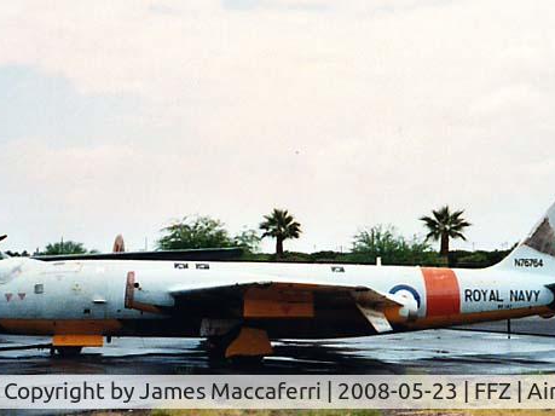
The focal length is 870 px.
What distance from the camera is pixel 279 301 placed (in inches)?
772

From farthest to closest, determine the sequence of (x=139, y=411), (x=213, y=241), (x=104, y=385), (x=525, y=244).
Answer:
1. (x=213, y=241)
2. (x=525, y=244)
3. (x=104, y=385)
4. (x=139, y=411)

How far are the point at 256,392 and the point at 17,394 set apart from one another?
13.7 ft

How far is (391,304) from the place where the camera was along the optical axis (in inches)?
764

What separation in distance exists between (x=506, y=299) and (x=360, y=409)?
9.52m

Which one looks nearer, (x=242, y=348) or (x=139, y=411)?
(x=139, y=411)

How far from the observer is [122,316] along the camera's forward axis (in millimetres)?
20145

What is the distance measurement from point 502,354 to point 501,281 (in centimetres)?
222

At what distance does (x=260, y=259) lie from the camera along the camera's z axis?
207 ft

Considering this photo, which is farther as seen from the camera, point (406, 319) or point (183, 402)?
point (406, 319)

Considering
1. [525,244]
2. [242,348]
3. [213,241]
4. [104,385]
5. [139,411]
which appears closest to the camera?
[139,411]

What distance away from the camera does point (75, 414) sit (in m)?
13.3

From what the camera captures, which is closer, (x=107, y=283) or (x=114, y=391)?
(x=114, y=391)

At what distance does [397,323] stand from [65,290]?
7.87 metres

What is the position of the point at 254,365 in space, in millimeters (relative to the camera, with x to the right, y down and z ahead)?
(-521, 3583, 19770)

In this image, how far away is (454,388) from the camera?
16310mm

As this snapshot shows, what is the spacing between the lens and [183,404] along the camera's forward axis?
1426cm

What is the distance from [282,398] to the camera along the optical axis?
602 inches

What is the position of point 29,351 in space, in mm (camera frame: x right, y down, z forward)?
(-6400, 3702, 22641)

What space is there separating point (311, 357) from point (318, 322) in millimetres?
2075

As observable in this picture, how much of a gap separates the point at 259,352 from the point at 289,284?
94.4 inches

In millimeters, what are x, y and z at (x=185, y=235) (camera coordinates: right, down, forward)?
(-6665, 1976, 63318)

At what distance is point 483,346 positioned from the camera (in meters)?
25.5
